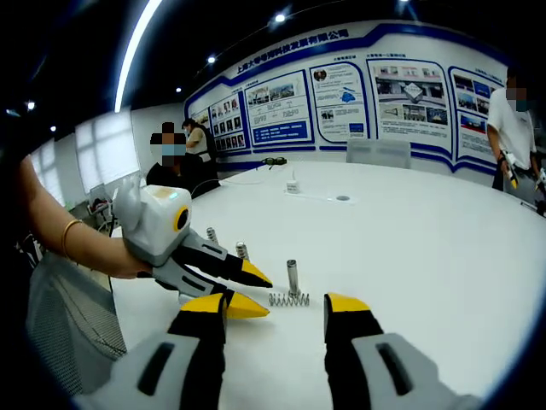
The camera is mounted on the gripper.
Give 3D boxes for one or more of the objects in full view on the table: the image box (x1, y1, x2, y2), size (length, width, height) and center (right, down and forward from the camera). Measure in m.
1. silver metal cylinder: [287, 260, 300, 296]; [0.014, 0.005, 0.057]; [0.025, 0.094, 0.206] m

